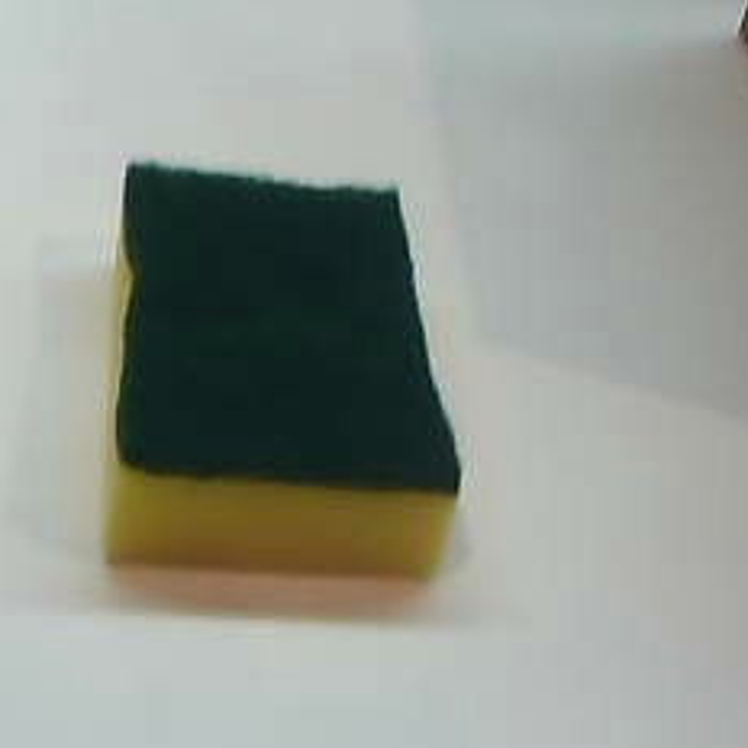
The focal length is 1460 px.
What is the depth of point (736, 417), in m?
0.36
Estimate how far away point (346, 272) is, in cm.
33.9
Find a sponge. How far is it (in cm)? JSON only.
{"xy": [282, 372], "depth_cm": 30.8}
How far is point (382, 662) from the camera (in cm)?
28.6
